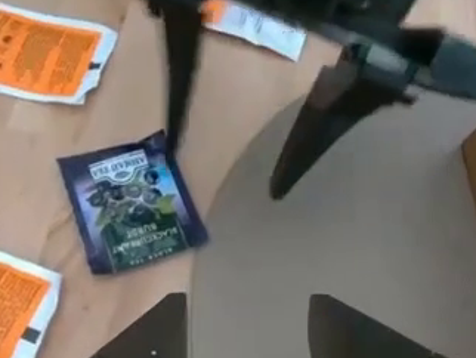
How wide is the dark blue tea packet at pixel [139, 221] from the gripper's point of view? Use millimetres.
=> about 63 mm
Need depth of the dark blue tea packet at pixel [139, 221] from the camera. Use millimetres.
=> about 265 mm
